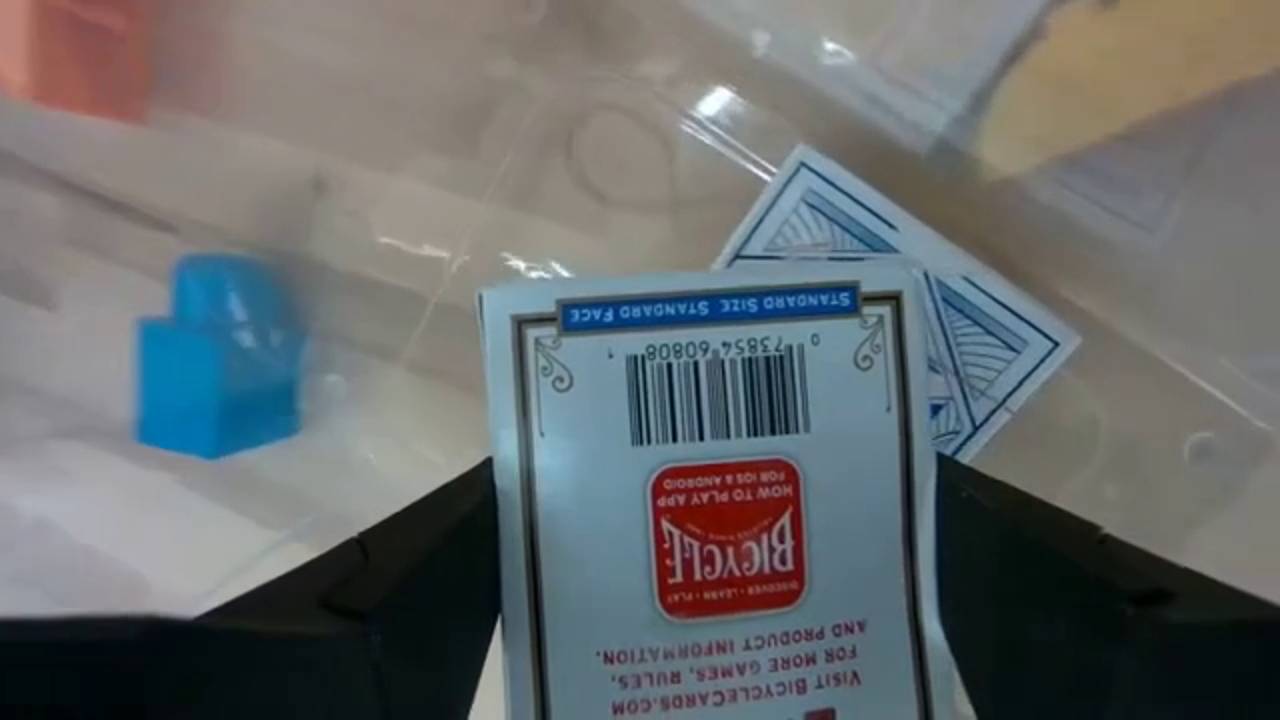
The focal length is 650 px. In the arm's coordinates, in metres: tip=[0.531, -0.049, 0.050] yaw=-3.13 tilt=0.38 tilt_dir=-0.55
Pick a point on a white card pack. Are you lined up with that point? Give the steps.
White card pack: pixel (713, 523)
Going straight down, the gripper lands at: (705, 478)
Offset right in the picture ≈ 0.006 m
Offset up in the picture ≈ 0.001 m
Picture right, in the arm's axes = (cos(yaw), sin(yaw)) = (cos(-3.13), sin(-3.13)) = (-1.000, -0.012)
Picture up, in the arm's axes = (-sin(yaw), cos(yaw)) = (0.012, -1.000)
Move = offset right × picture right + offset up × picture up = 0.006 × (-1.000, -0.012) + 0.001 × (0.012, -1.000) = (-0.006, -0.001) m
Target = tip + move = (0.531, -0.049) + (-0.006, -0.001) = (0.525, -0.050) m
Length of the move = √((-0.006)² + (-0.001)²) = 0.006 m
Lined up (within 0.02 m)? 0.006 < 0.02, so yes
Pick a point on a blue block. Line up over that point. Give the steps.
Blue block: pixel (217, 381)
Going straight down, the gripper lands at: (705, 478)
Offset right in the picture ≈ -0.149 m
Offset up in the picture ≈ 0.004 m
Picture right, in the arm's axes = (cos(yaw), sin(yaw)) = (cos(-3.13), sin(-3.13)) = (-1.000, -0.012)
Picture up, in the arm's axes = (-sin(yaw), cos(yaw)) = (0.012, -1.000)
Move = offset right × picture right + offset up × picture up = -0.149 × (-1.000, -0.012) + 0.004 × (0.012, -1.000) = (0.149, -0.002) m
Target = tip + move = (0.531, -0.049) + (0.149, -0.002) = (0.680, -0.051) m
Length of the move = √(0.149² + (-0.002)²) = 0.149 m
Already lined up (within 0.02 m)? 0.149 ≥ 0.02, so no
